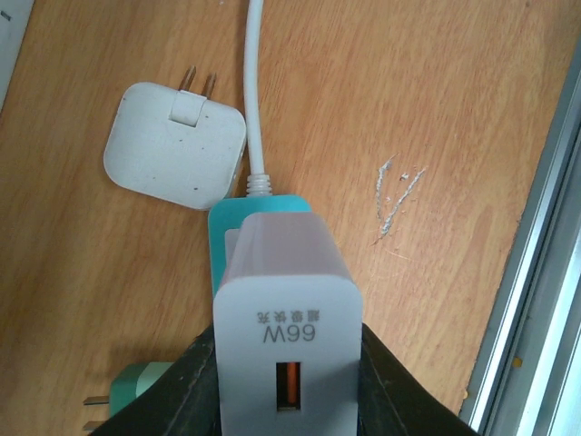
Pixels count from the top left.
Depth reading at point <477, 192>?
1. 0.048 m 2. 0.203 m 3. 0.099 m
2

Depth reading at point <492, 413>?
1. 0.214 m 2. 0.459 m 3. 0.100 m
1

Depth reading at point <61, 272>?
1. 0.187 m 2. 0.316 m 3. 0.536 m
1

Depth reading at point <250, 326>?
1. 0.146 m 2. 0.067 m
2

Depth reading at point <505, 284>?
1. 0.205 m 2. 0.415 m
1

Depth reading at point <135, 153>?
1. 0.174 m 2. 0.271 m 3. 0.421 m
1

